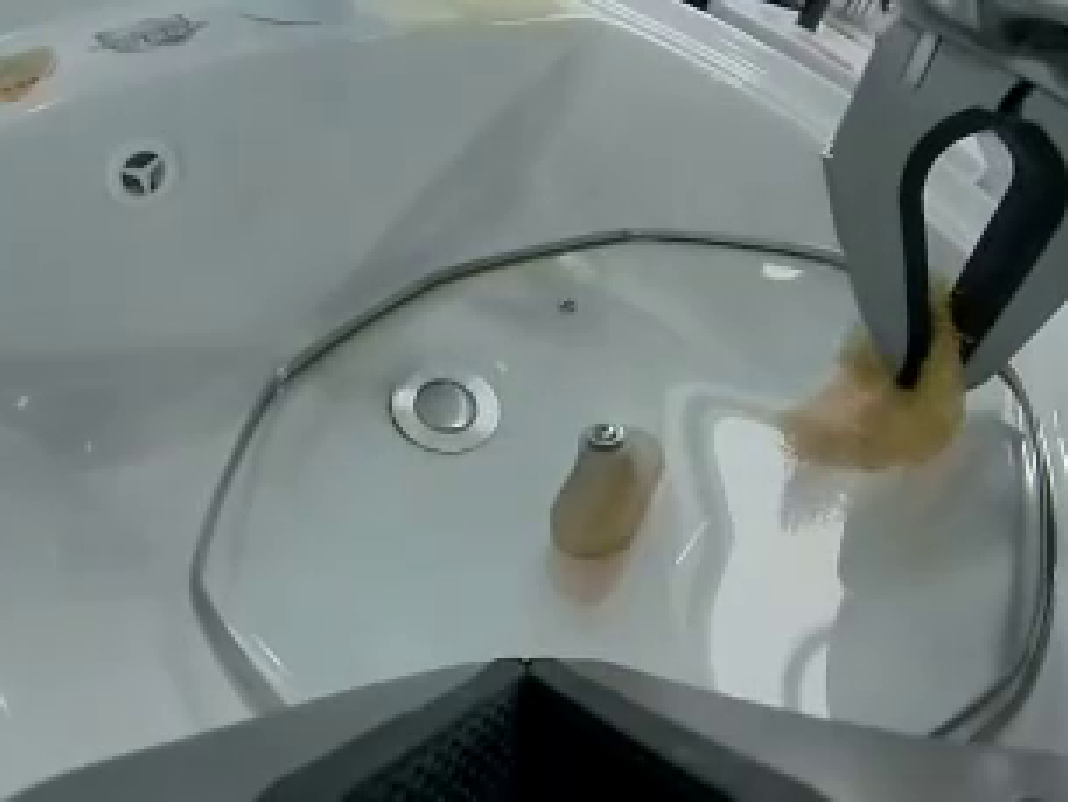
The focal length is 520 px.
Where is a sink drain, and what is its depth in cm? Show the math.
Pixel: (442, 411)
Edges: (390, 413), (498, 413)
Apparent size = 498 − 390 = 108 px
True size ≈ 5.9 cm
Depth = focal length × true size ÷ apparent size = 520 × 5.9 ÷ 108 = 28.4 cm
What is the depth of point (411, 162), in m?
0.254
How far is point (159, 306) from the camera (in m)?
0.188
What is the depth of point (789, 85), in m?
0.283
